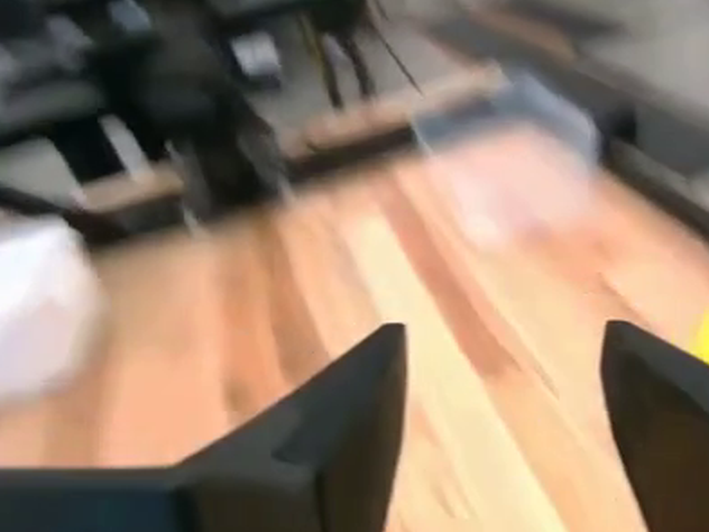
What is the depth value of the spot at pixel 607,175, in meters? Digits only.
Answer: 0.56
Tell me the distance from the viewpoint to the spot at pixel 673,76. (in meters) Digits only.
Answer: 2.77
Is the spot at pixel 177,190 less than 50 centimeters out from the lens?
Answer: No.
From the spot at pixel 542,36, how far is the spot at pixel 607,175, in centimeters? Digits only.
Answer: 353
